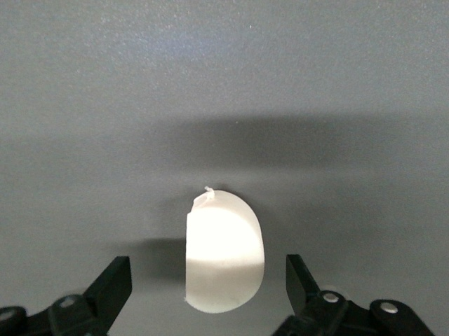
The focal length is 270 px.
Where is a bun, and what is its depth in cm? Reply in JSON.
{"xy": [224, 257], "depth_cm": 13.5}
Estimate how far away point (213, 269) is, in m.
0.135
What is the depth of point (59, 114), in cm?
15.0
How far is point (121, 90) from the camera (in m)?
0.146
